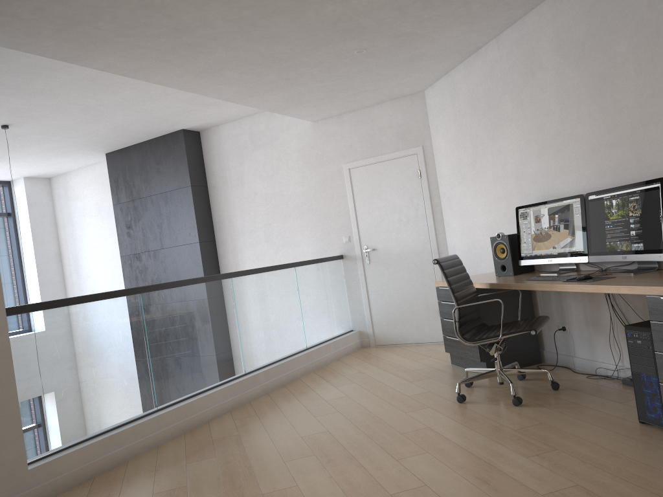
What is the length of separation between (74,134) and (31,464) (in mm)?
4701

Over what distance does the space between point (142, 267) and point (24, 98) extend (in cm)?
302

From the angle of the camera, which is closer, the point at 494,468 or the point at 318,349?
the point at 494,468

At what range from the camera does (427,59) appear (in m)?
5.04

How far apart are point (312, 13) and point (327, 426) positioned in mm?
2716

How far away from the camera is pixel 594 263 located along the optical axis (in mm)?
3990

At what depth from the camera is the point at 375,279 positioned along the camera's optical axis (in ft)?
21.4

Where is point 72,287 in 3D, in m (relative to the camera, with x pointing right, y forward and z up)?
(-4.13, 9.17, -0.62)

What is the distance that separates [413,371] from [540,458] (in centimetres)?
230

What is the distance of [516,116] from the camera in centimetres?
461

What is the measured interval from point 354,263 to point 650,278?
3.84 m

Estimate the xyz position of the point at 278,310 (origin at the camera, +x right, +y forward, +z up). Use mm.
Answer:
(-512, 5507, -593)

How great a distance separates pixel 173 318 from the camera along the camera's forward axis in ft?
14.2

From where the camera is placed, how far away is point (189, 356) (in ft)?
14.5

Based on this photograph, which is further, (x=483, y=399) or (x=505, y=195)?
(x=505, y=195)

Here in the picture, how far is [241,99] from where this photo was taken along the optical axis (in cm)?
545

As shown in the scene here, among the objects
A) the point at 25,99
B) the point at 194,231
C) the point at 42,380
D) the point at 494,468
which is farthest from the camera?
the point at 194,231

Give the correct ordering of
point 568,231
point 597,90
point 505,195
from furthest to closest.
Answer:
point 505,195 → point 568,231 → point 597,90

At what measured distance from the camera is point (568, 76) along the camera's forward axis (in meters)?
3.98

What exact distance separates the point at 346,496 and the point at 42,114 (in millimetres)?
5177

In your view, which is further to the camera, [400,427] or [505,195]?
[505,195]

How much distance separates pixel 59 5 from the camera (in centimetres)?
315

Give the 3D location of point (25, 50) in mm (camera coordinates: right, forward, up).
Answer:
(-1948, 3657, 1264)
